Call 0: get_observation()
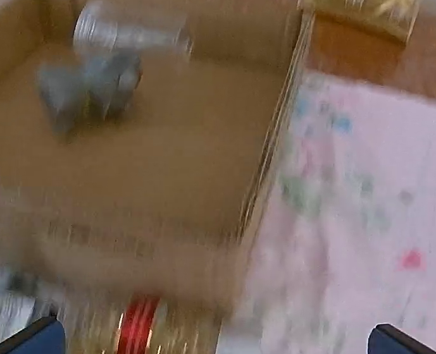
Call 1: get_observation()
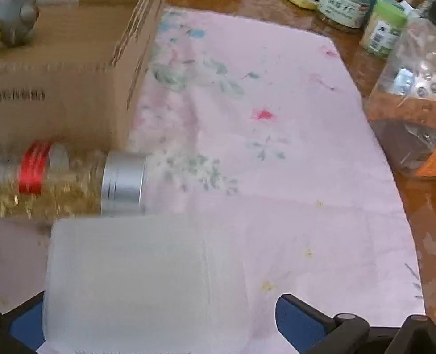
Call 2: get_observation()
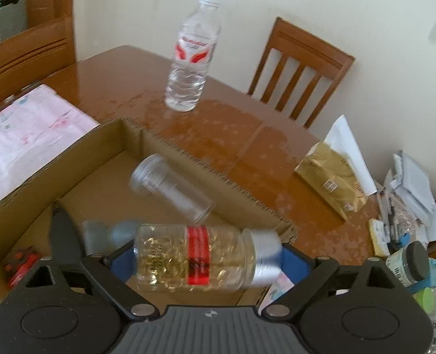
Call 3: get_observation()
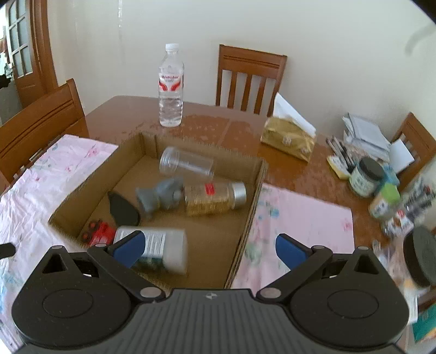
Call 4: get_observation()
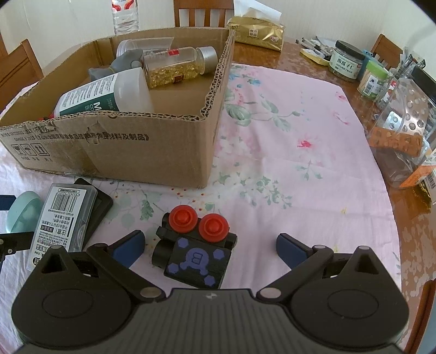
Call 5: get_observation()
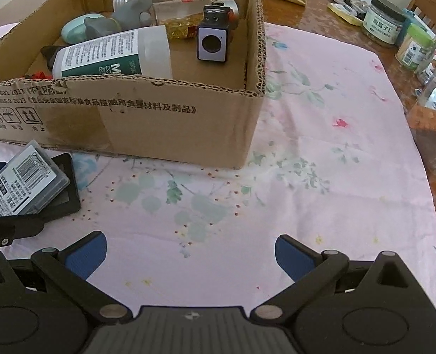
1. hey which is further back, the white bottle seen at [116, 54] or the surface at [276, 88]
the surface at [276, 88]
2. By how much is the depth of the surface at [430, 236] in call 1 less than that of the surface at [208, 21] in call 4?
630 mm
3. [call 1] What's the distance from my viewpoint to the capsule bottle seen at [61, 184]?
144 mm
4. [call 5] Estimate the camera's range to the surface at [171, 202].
181 mm
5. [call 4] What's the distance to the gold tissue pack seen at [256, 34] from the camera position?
344 mm
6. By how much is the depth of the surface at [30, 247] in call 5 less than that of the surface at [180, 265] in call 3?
57 mm
